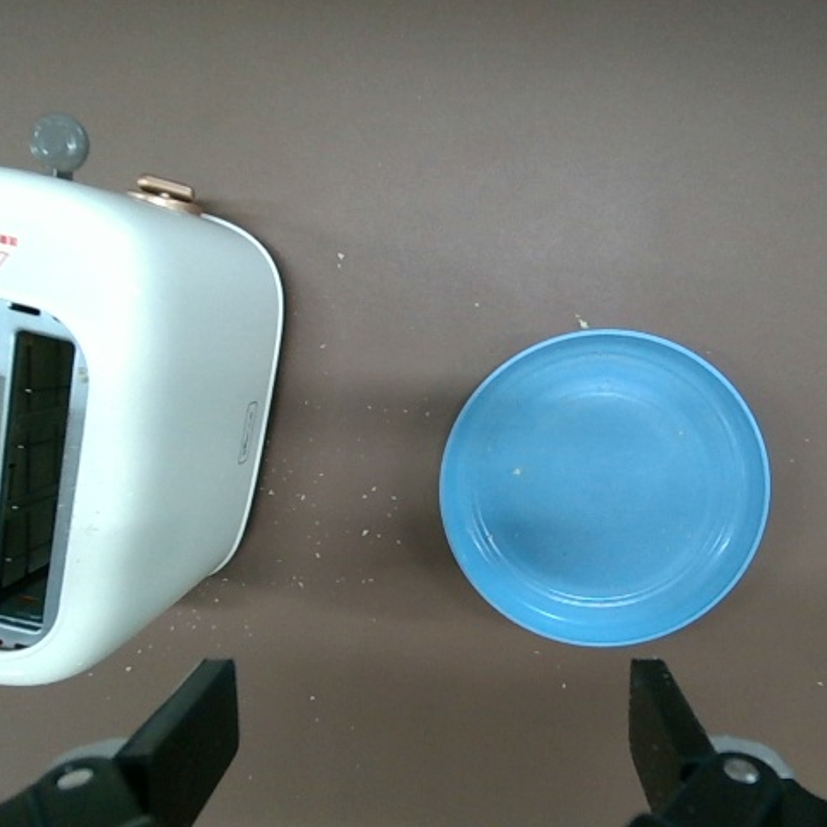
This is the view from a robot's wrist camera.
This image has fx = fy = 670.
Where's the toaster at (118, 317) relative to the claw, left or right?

Left!

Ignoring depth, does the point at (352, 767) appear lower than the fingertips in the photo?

Yes.

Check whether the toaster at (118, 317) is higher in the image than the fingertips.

Yes.

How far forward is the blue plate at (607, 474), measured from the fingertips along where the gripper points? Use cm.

Something like 26.0 centimetres.

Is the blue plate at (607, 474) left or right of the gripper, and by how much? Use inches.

3.6 inches to the right.

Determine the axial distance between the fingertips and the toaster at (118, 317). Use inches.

4.3 inches more.

